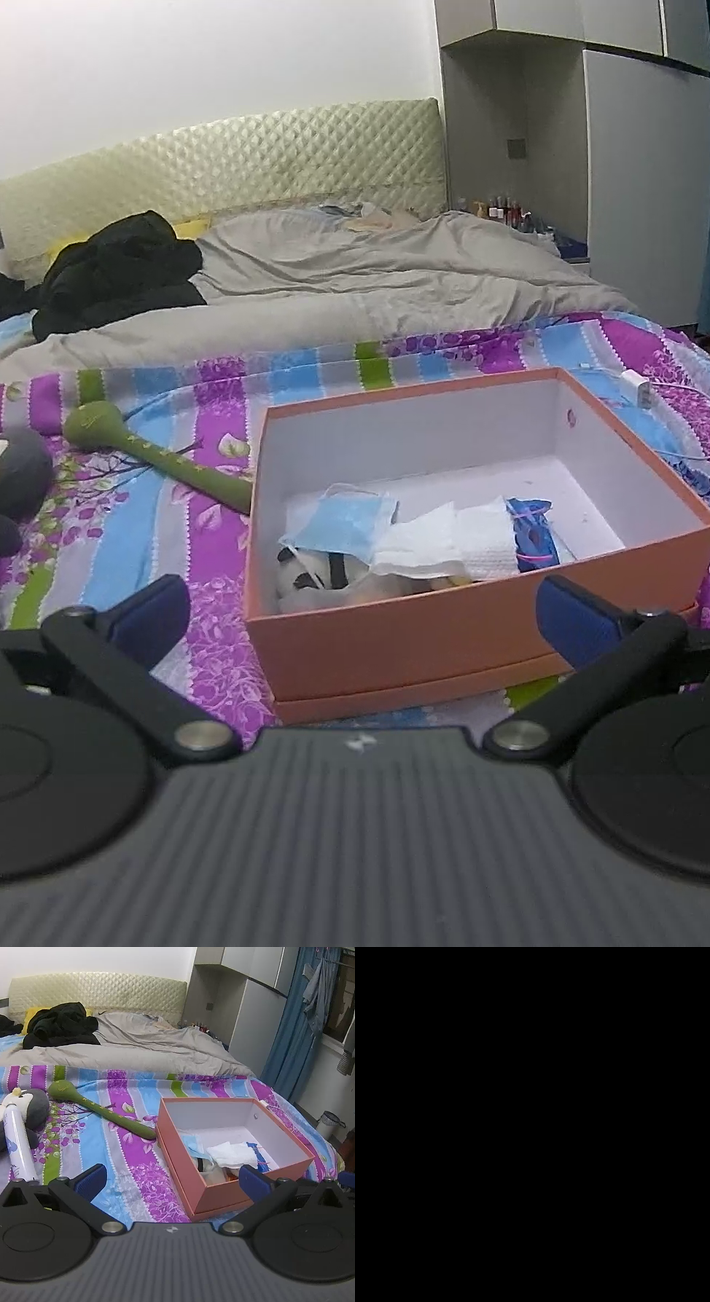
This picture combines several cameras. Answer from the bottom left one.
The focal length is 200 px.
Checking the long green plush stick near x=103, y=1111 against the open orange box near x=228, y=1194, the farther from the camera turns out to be the long green plush stick.
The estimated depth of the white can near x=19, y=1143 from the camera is 14.3 inches.
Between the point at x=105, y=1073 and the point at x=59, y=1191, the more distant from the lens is the point at x=105, y=1073.
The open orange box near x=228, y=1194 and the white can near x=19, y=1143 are 18.3 inches apart.
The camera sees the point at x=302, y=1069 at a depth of 80.1 inches.
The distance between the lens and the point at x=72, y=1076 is 27.9 inches.
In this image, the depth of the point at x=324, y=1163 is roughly 24.1 inches.
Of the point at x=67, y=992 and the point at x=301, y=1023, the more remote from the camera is the point at x=301, y=1023.
